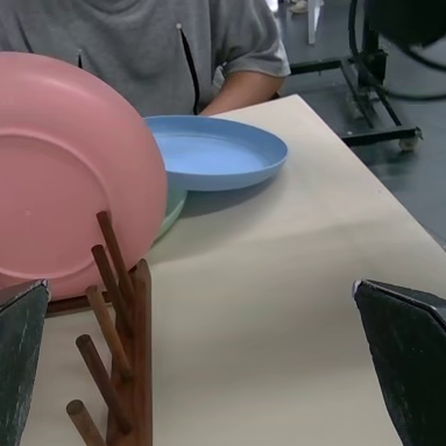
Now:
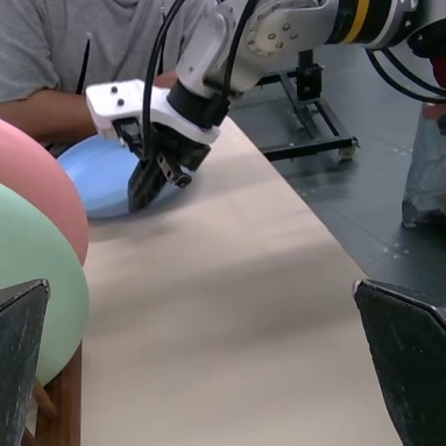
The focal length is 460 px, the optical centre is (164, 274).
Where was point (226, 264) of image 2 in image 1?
[295, 243]
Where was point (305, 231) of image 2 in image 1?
[380, 213]
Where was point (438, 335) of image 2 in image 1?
on the gripper
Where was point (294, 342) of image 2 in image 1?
hidden
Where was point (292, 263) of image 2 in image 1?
[366, 245]
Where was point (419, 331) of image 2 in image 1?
on the gripper
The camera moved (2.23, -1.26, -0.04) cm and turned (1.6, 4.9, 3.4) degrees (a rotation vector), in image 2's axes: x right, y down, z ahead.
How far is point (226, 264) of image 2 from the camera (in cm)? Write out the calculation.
Match in image 1: (295, 243)
Lens distortion: small
With the camera's turn undone = (295, 243) rotated by (-1.6, -4.9, -3.4) degrees = (252, 250)
Disparity in x = 252 - 226 = 26 px
Pixels from centre = 252 - 164 = 88 px
Depth = (focal length * move right - pixels from centre * move ahead) / disparity = (460 * 2.23 - 88 * (-0.04)) / 26 = (1025.8 - (-3.52)) / 26 = 1029.32 / 26 = 39.6 cm
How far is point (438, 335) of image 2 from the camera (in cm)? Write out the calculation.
Match in image 1: it moves with the camera, so can't triangulate
Estimated depth ≈ 7.3 cm
